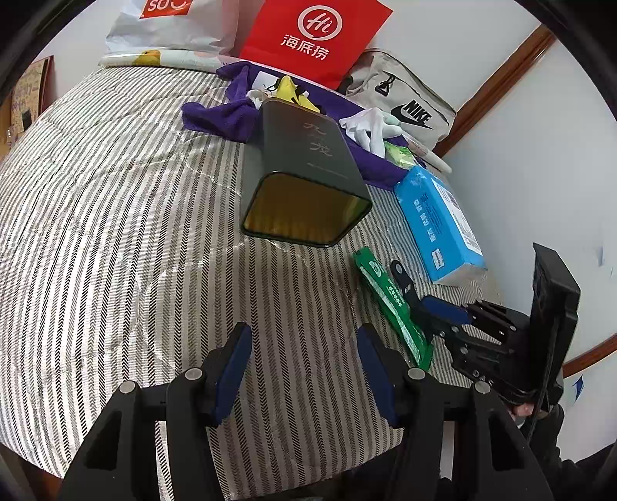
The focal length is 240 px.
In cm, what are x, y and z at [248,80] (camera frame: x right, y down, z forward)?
(-8.0, -27.0, 25.5)

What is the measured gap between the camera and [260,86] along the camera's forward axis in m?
0.256

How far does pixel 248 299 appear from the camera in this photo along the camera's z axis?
0.148 m

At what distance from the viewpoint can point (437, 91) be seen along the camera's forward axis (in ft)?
1.673

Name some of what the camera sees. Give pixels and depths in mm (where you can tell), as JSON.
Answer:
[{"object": "wall", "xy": [540, 153]}, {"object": "striped bedspread", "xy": [115, 231], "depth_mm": 120}, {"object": "dark rectangular tin", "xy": [304, 173], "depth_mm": 130}]

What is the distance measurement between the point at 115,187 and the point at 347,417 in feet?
0.793

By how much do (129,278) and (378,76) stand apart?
0.591 meters

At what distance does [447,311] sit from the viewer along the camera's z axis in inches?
8.17

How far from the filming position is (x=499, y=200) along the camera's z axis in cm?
53.0

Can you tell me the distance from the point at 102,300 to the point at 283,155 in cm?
14.0

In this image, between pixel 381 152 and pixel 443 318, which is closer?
pixel 443 318

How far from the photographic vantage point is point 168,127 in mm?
183

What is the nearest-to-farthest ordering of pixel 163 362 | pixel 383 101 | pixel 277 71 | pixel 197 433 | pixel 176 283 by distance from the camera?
pixel 197 433 → pixel 163 362 → pixel 176 283 → pixel 277 71 → pixel 383 101

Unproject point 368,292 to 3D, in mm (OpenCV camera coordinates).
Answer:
(56, 22, 201)

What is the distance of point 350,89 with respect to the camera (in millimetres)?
432

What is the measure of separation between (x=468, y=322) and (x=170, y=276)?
0.260 metres

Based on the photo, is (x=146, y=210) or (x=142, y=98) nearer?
(x=146, y=210)

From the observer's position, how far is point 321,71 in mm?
368
